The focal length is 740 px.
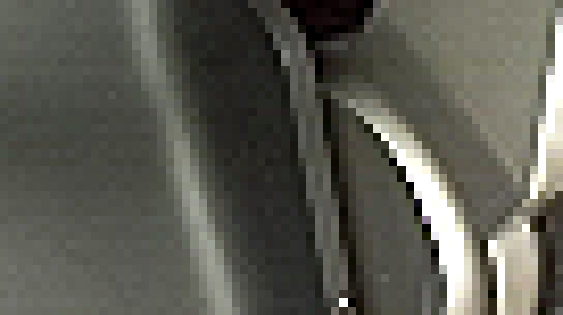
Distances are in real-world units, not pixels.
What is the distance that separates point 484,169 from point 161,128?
0.12m

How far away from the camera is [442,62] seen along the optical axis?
22.5 cm

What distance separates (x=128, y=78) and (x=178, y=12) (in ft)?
0.10

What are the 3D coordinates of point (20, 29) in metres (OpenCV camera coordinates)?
(-0.089, -0.043, 0.243)

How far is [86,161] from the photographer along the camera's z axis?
26.0 centimetres

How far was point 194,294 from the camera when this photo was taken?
0.29 meters

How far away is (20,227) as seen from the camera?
252mm

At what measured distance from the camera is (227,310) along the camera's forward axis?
295 millimetres

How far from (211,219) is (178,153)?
2.9cm

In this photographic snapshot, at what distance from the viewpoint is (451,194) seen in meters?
0.23

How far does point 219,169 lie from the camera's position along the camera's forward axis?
27.6cm

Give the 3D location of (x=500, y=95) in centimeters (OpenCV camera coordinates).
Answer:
(6.2, -1.8, 21.4)

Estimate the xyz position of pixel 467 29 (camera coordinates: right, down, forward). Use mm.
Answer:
(53, -37, 214)

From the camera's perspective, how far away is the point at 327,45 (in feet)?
0.88

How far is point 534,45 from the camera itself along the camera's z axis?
20.0 cm

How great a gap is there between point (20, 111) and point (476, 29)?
0.15 metres

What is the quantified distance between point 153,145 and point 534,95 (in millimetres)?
134
